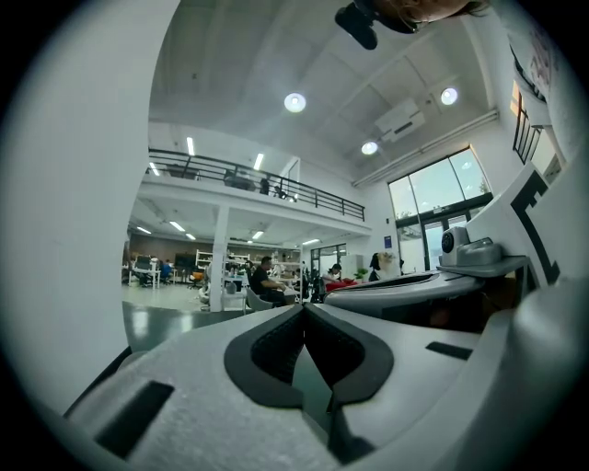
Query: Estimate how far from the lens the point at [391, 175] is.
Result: 4.70 m
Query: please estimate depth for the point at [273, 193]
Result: 4.20 m
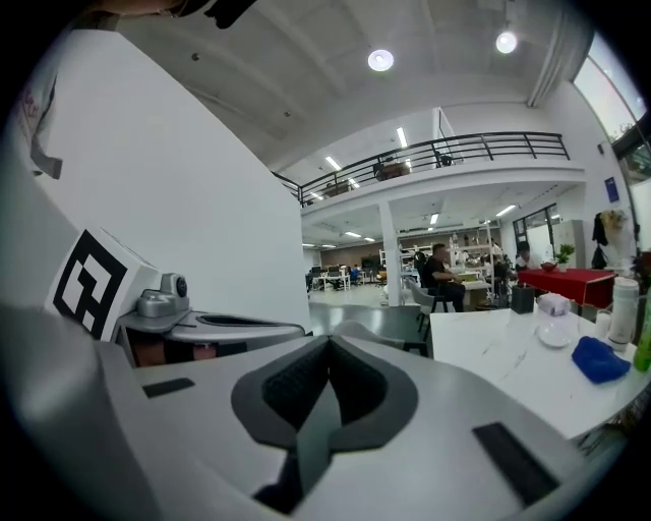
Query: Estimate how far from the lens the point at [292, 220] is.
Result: 2.02 m
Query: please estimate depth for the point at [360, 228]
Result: 6.14 m
